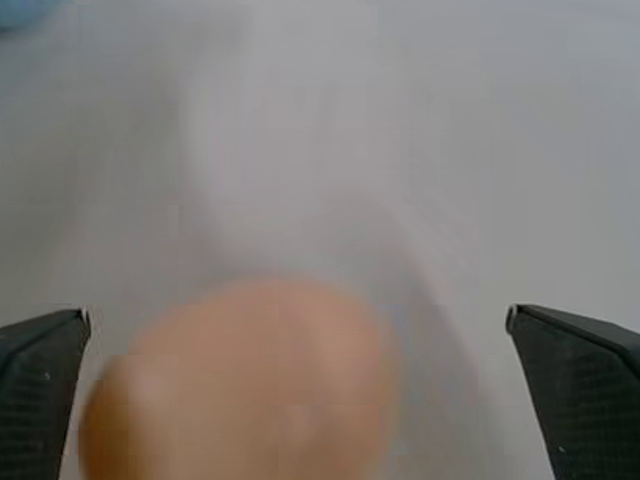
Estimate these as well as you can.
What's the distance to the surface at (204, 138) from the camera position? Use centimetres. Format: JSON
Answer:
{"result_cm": 17.0}
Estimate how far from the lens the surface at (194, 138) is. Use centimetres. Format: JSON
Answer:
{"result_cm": 17.0}
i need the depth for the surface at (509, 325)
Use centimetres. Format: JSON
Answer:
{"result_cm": 9.9}
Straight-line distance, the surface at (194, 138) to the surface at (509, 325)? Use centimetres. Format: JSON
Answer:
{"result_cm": 10.4}
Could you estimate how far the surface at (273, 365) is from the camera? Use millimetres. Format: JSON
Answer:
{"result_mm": 89}
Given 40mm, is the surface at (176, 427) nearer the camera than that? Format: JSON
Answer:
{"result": false}
